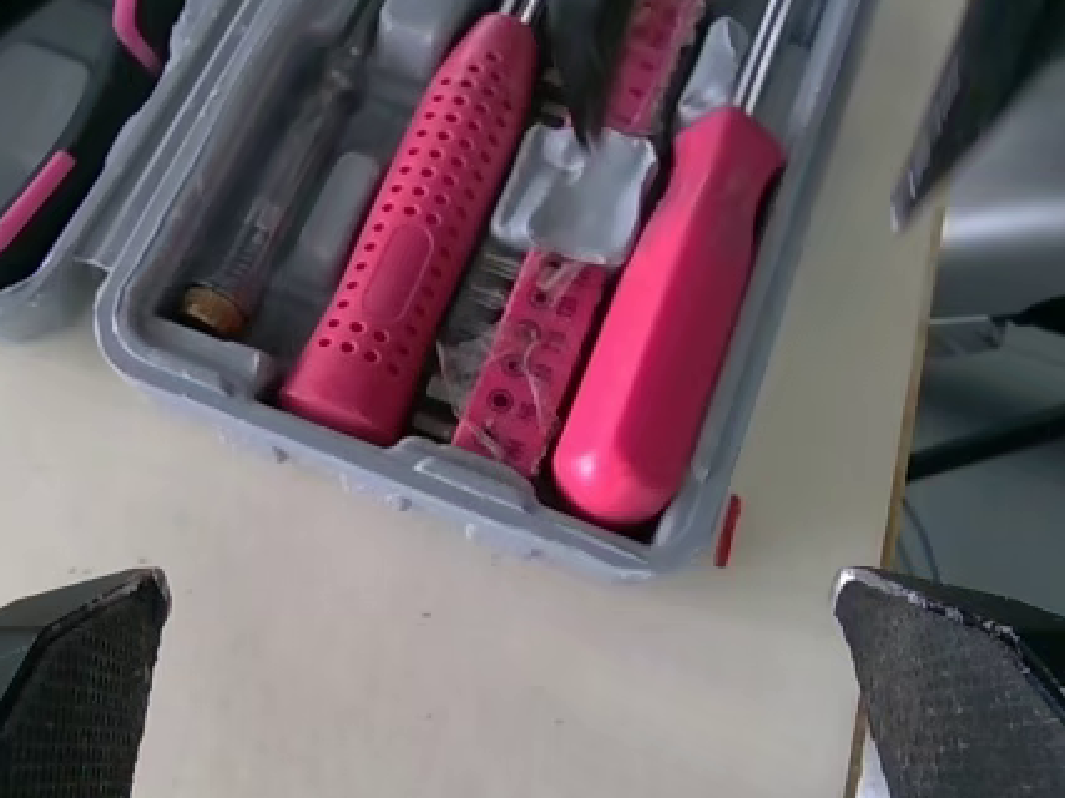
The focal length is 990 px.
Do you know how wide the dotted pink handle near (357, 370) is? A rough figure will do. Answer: I'd estimate 2 centimeters.
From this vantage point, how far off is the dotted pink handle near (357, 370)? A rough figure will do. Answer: I'd say 18 centimeters.
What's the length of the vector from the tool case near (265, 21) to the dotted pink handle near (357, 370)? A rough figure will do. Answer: Looks like 8 centimeters.
